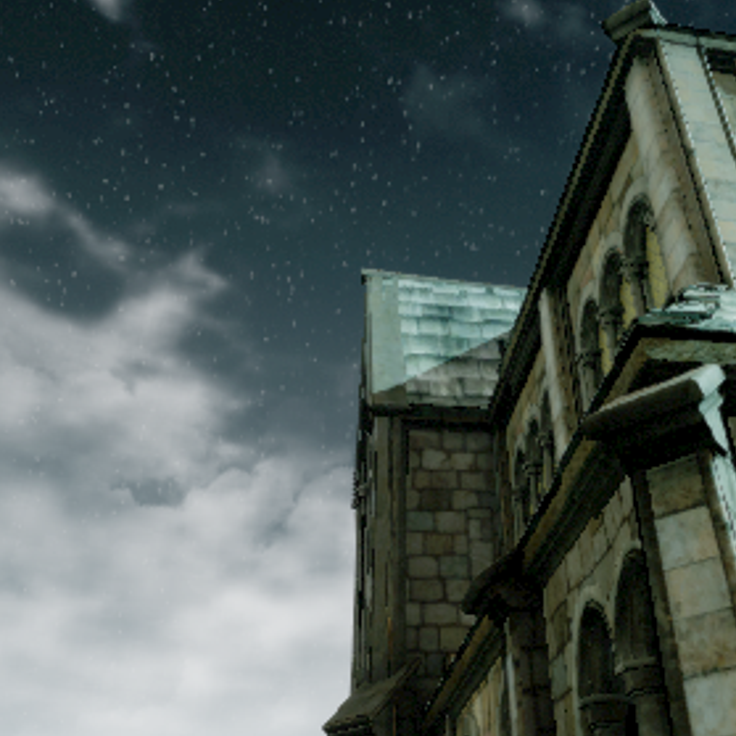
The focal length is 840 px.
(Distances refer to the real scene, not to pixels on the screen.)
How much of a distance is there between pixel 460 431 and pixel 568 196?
639 centimetres

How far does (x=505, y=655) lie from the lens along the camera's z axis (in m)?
7.88

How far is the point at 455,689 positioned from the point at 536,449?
4484mm

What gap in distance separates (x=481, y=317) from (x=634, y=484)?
49.8 ft

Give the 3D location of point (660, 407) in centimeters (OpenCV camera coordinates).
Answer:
(165, 22, 453)

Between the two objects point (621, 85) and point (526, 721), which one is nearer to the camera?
point (526, 721)

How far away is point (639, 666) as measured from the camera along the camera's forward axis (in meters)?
5.64

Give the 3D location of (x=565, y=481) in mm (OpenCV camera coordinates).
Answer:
(1577, 886, 6515)

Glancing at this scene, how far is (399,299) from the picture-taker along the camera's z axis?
20.1 m

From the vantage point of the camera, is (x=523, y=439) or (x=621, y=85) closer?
(x=621, y=85)

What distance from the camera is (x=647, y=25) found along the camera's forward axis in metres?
9.14

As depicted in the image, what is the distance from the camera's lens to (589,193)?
11010mm

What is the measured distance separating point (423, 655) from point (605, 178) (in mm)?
8297

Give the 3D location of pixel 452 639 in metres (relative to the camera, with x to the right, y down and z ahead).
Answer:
(1.50, 4.52, 14.33)

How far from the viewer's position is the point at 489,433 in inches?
654

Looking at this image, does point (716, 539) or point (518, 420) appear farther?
point (518, 420)

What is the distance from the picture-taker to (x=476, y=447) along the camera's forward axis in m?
16.4

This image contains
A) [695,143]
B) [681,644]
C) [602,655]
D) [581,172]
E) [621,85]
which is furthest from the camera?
[581,172]

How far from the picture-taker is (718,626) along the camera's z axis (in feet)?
13.6

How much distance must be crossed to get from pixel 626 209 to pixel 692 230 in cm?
246

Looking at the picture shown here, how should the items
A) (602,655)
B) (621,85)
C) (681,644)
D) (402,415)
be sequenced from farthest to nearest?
(402,415), (621,85), (602,655), (681,644)

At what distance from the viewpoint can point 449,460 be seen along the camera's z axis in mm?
16222

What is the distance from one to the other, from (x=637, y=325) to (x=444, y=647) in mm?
10428
